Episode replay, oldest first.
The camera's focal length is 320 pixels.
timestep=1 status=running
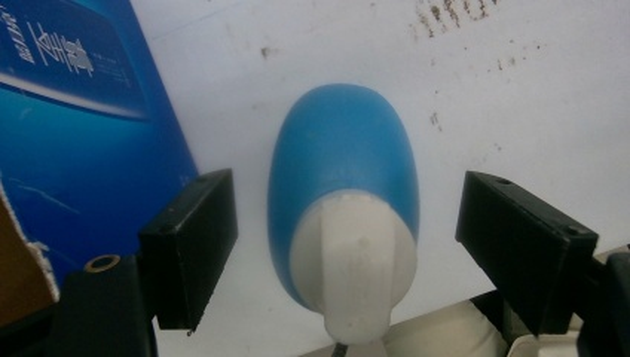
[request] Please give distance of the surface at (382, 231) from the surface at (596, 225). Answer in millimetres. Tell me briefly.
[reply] About 304 millimeters.
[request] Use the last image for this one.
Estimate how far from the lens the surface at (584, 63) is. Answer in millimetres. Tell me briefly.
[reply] That's 254 millimeters.
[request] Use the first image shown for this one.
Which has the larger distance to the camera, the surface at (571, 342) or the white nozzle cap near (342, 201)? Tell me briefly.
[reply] The surface at (571, 342), I'd say.
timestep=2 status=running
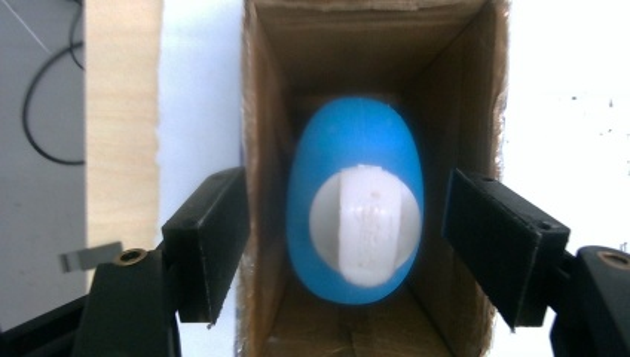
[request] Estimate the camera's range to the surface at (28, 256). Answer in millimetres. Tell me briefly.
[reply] 1012 millimeters from the camera.
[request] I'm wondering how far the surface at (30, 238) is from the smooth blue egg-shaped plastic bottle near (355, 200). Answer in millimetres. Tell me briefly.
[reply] About 1307 millimeters, straight-line.
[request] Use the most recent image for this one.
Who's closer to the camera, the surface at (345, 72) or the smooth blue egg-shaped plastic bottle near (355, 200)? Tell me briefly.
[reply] The smooth blue egg-shaped plastic bottle near (355, 200) is closest.
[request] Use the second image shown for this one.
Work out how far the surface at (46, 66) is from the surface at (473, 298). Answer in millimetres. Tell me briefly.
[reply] Best guess: 1312 millimeters.
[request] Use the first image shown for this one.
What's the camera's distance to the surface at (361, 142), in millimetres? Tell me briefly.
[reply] Looks like 99 millimeters.
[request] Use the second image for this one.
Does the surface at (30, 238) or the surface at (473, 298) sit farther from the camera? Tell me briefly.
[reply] That's the surface at (30, 238).
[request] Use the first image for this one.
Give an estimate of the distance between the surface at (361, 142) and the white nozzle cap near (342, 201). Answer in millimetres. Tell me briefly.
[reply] About 24 millimeters, straight-line.
